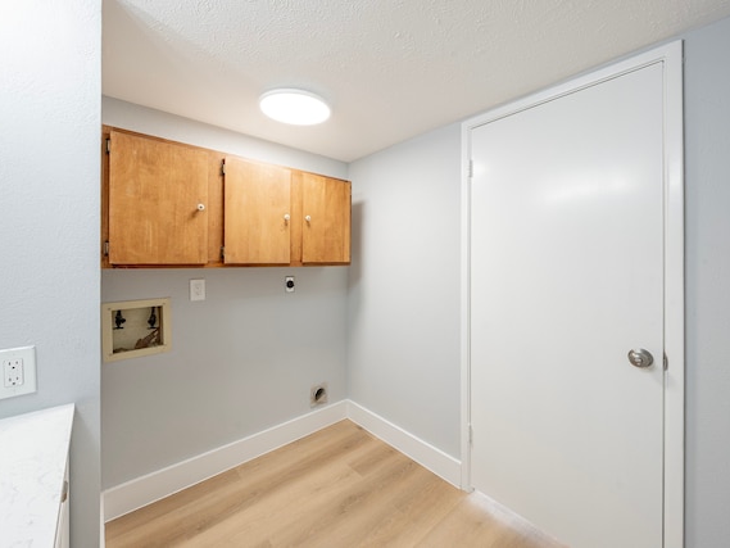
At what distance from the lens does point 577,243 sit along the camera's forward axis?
145 cm

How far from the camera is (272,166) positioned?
1.83 metres

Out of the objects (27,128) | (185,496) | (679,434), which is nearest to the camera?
(27,128)

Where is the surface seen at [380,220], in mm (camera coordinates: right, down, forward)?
(109, -416, 2393)

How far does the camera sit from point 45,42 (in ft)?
2.88

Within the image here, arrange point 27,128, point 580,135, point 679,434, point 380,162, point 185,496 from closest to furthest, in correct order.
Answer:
point 27,128, point 679,434, point 580,135, point 185,496, point 380,162

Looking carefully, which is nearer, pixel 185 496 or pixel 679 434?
pixel 679 434

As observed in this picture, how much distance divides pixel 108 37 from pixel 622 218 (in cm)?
217

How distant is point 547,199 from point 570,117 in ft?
1.22

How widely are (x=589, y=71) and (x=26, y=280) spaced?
225cm

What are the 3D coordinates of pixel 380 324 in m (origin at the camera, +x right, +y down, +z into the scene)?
(0.11, 0.39, 2.41)

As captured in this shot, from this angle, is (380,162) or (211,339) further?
(380,162)

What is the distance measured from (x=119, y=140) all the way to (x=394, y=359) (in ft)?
6.70

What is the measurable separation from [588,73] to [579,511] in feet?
6.48

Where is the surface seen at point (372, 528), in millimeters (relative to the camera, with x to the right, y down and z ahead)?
(33, 1312, 1601)

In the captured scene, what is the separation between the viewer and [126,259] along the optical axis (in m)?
1.35

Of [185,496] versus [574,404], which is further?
[185,496]

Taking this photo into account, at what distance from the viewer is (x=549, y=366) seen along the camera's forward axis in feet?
5.08

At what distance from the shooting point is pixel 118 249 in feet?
4.35

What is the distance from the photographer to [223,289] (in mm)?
1981

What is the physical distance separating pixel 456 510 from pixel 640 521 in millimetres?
804

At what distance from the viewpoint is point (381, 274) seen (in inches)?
94.4

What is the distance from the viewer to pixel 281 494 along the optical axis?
179 cm
